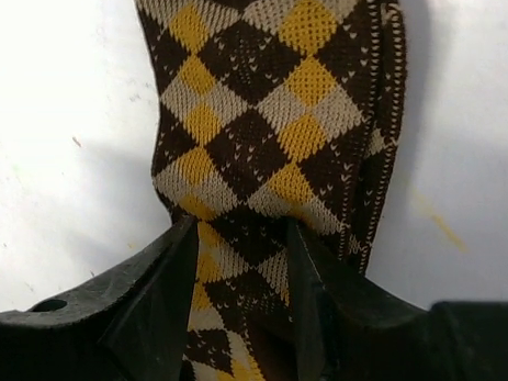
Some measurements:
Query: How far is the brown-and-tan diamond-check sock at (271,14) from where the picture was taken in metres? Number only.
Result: 0.119
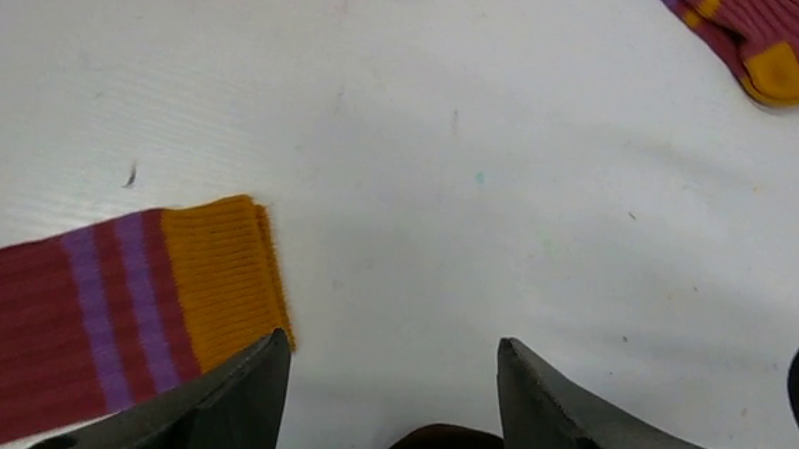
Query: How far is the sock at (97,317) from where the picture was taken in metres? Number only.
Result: 0.229
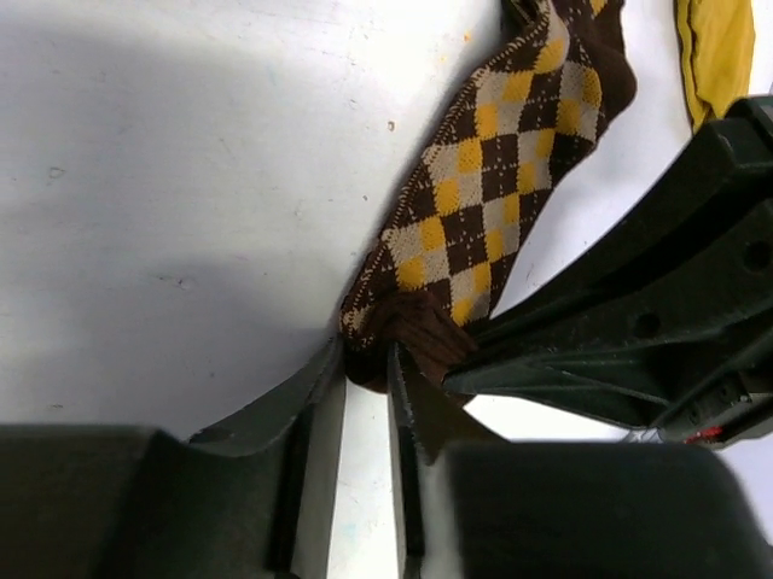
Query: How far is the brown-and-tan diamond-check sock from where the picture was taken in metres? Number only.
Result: 0.173
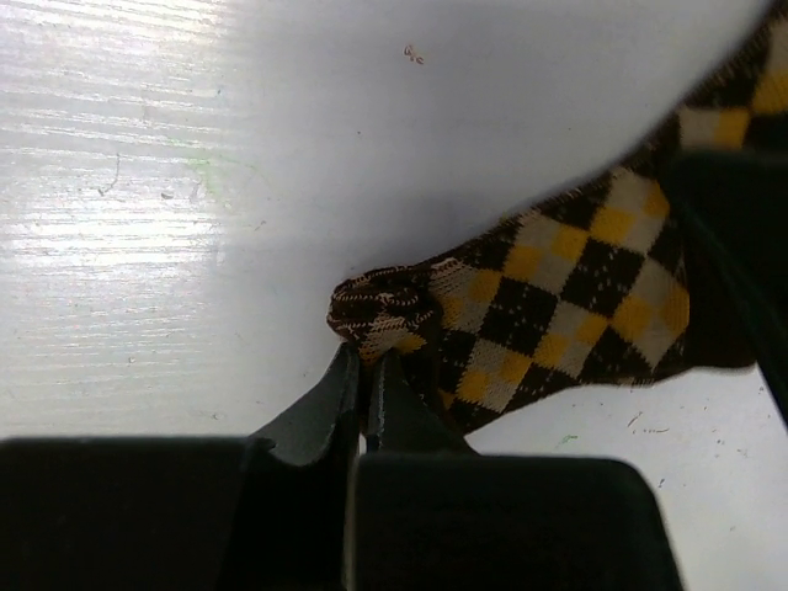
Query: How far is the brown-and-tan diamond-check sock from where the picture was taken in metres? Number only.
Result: 0.169
